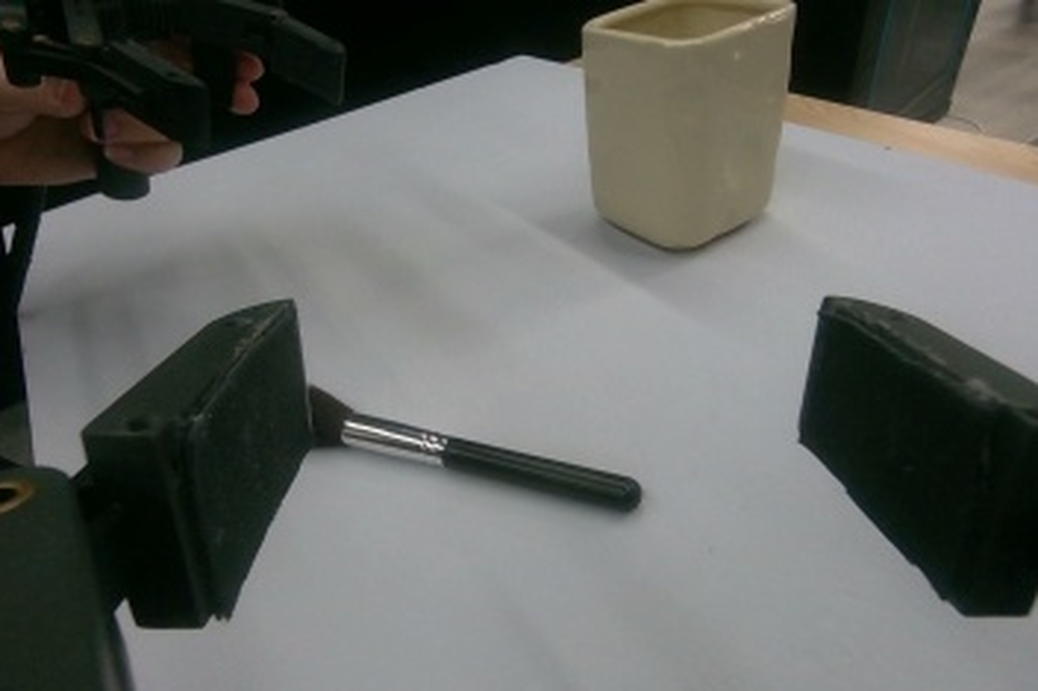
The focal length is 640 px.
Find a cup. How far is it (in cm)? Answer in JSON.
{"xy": [683, 57], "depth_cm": 27.6}
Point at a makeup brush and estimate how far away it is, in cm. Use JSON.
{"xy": [354, 430], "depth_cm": 25.7}
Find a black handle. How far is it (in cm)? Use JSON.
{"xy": [574, 480], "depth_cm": 22.4}
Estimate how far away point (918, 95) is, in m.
1.84
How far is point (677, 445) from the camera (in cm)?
24.1
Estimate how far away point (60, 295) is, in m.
0.40
